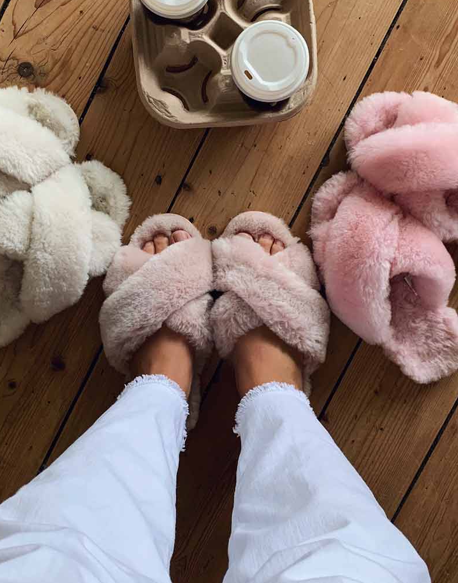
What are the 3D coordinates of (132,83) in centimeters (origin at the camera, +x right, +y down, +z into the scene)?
(-13, -28, 75)

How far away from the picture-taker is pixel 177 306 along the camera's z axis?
723 millimetres

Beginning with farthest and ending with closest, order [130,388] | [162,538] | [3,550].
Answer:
[130,388] → [162,538] → [3,550]

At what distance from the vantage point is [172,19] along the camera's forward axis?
0.65 m

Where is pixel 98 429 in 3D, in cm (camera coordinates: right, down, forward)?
(-13, 14, 59)

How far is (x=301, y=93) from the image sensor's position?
2.17ft

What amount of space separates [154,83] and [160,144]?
9cm

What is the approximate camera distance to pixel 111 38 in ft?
2.43

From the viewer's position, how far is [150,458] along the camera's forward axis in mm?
582

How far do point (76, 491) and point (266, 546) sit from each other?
17 cm

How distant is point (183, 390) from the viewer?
724 mm

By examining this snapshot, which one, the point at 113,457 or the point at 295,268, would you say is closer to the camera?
the point at 113,457

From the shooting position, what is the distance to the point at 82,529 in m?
0.47

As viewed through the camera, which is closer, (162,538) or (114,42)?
(162,538)

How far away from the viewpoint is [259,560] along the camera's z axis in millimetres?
509

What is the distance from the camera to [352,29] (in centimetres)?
76

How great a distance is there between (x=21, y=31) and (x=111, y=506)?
0.61 m

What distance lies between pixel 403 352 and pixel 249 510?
324mm

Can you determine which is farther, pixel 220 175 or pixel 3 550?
pixel 220 175

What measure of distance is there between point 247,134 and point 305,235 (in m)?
0.16

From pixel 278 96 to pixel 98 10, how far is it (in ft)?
0.96

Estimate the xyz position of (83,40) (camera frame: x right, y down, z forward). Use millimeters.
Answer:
(-194, -335, 739)

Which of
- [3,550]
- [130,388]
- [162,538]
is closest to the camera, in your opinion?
[3,550]
